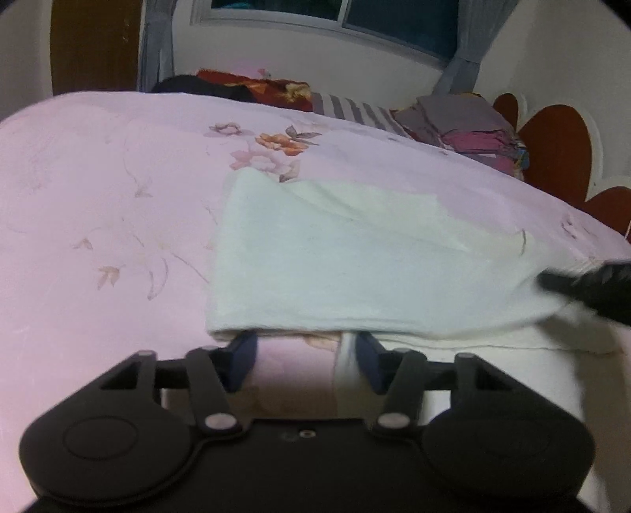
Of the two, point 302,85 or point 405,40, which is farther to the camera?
point 405,40

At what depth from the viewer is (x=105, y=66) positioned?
119.0cm

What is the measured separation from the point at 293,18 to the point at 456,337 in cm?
185.2

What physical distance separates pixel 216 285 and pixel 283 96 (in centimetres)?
111.6

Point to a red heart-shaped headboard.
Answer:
[559,150]

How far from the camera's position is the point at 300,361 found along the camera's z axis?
148 mm

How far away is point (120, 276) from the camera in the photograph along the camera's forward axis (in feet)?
0.509

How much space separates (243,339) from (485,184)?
433mm

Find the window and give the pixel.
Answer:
(336, 15)

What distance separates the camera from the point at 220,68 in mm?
1408

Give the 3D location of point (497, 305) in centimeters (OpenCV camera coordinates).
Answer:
(15.0, 3.2, 19.8)

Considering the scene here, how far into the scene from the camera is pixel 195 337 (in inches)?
5.66

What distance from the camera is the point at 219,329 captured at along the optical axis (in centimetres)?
14.6

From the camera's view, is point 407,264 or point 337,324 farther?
point 407,264

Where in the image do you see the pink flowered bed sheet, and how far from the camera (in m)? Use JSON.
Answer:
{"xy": [99, 204], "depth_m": 0.190}

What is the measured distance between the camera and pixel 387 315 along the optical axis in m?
0.168

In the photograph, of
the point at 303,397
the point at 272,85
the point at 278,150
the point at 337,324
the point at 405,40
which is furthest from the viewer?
the point at 405,40

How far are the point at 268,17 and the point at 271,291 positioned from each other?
1.827 meters

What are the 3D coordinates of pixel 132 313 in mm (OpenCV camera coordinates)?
(-101, 27, 142)

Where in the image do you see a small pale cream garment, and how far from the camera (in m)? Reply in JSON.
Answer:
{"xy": [355, 268], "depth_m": 0.189}

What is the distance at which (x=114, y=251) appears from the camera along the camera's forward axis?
0.545ft
